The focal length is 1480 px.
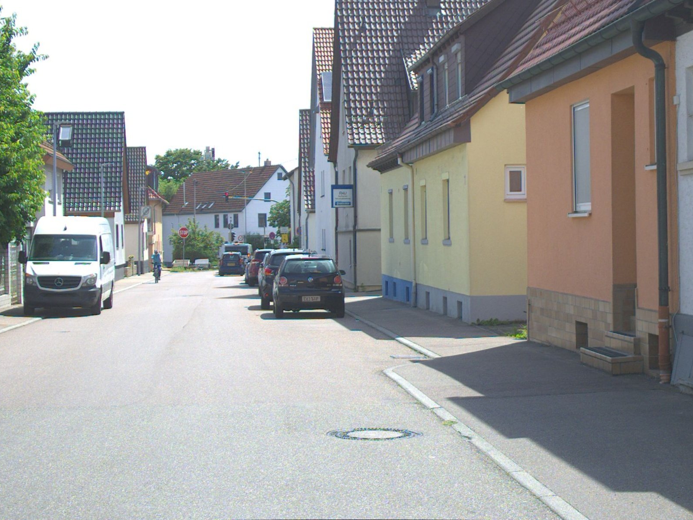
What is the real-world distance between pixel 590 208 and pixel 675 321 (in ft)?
14.8

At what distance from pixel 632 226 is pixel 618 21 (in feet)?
7.85

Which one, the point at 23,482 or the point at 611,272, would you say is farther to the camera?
the point at 611,272

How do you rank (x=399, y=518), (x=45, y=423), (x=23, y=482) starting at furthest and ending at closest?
1. (x=45, y=423)
2. (x=23, y=482)
3. (x=399, y=518)

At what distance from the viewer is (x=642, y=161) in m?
17.4

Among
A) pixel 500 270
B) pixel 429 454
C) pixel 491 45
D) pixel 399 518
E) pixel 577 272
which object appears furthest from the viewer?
pixel 491 45

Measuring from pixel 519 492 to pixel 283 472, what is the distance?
1.74 metres

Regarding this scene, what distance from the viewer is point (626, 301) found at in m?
17.4

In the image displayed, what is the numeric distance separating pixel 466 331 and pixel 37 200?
15.1 meters

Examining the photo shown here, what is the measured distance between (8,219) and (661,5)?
2486 cm

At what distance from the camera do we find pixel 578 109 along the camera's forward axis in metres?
19.8

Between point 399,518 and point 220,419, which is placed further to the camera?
point 220,419

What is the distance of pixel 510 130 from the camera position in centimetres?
2799

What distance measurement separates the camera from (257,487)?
31.1 feet

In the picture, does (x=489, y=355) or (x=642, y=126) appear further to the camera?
(x=489, y=355)

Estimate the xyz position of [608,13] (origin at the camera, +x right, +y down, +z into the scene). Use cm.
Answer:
(333, -311, 1888)

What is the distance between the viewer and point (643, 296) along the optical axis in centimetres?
1736

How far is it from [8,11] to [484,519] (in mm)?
33702

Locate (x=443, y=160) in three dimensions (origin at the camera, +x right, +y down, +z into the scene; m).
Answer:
(2.15, -2.19, 32.92)

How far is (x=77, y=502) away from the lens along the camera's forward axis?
8947mm

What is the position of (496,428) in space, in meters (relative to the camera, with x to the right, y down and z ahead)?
(1.25, 1.40, 12.37)

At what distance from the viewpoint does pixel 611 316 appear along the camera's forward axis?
712 inches

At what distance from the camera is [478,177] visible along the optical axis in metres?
28.1
